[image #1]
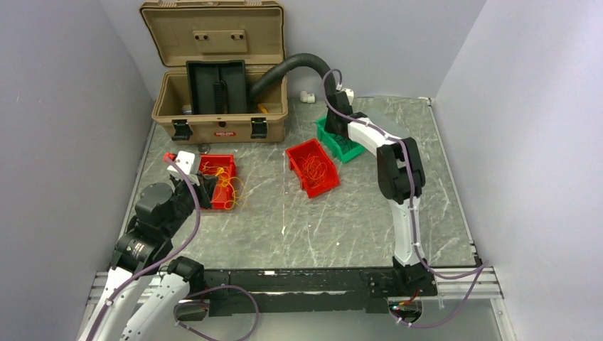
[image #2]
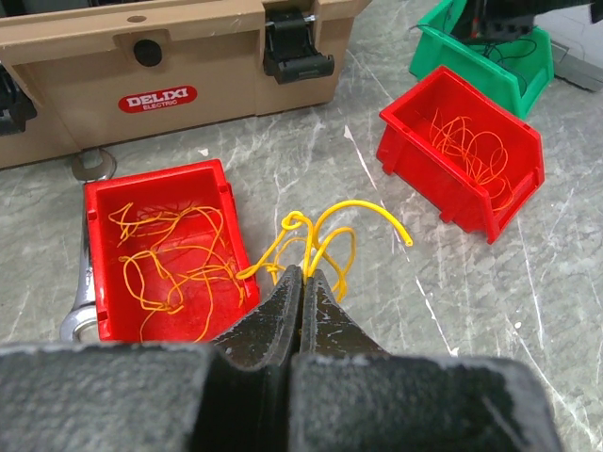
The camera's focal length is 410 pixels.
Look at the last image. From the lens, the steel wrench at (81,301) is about 39.2cm away.
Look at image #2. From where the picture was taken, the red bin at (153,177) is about 37.3cm away.
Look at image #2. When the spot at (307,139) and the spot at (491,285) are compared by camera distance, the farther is the spot at (307,139).
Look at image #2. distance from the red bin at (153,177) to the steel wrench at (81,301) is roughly 13.8cm
